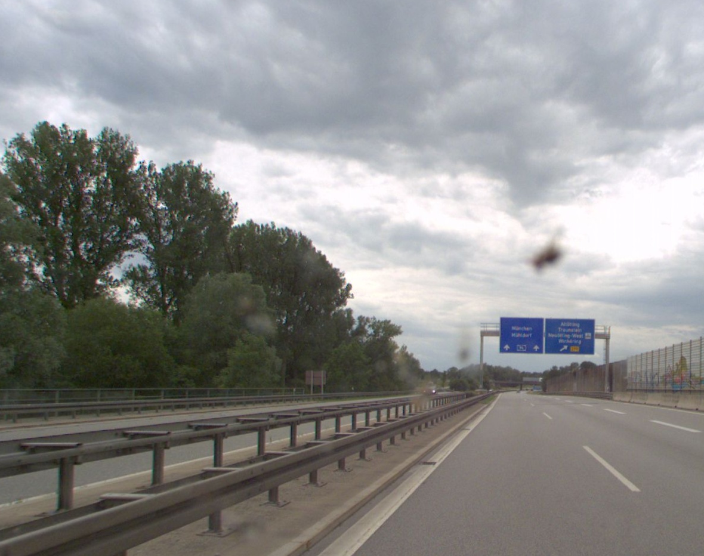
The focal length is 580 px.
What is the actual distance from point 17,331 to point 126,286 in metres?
44.4

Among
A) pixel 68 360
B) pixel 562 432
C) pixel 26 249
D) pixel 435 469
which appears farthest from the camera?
pixel 68 360

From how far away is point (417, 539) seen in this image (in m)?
5.54

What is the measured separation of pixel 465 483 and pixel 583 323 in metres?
60.9

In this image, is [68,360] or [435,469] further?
[68,360]

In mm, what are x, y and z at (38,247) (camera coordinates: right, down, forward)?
(-21957, -1558, 51940)

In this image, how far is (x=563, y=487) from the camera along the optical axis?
7.80 m

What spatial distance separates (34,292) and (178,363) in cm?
2168

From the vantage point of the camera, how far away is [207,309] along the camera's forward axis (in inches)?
2969

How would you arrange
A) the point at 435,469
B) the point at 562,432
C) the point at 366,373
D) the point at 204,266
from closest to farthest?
the point at 435,469 → the point at 562,432 → the point at 366,373 → the point at 204,266

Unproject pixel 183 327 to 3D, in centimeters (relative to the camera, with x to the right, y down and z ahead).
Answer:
(-1806, 605, 7409)

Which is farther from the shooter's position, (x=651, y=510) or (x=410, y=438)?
(x=410, y=438)

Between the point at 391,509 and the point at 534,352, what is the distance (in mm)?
61655

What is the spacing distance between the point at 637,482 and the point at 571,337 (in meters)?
60.2

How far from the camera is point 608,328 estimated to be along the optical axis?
64.5 meters

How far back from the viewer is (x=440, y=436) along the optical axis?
15970 millimetres

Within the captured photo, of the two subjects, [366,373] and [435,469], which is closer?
[435,469]

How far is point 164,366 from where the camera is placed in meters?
60.7

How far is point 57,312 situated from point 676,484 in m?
50.9

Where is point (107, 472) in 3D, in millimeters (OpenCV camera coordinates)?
(-3491, 2922, 9573)

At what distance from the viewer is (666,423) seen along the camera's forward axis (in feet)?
63.6

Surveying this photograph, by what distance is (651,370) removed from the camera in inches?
1677

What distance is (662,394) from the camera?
1347 inches
